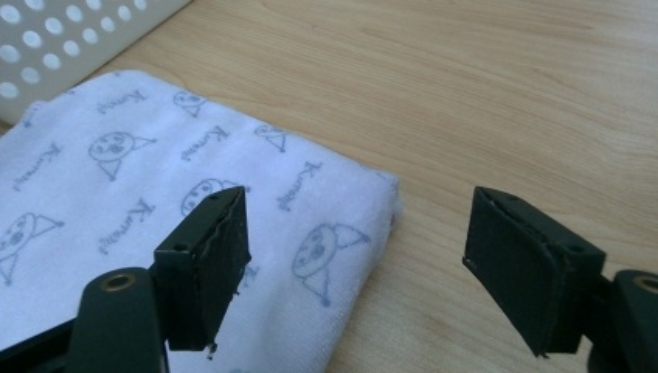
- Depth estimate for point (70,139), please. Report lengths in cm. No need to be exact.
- About 16 centimeters.
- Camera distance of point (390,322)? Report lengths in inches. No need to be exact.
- About 5 inches.
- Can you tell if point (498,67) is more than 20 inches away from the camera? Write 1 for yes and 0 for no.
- 0
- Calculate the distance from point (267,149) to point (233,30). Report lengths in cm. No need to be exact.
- About 15 centimeters.
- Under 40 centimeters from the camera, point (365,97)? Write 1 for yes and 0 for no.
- 1
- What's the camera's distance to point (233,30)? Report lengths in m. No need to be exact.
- About 0.25 meters.
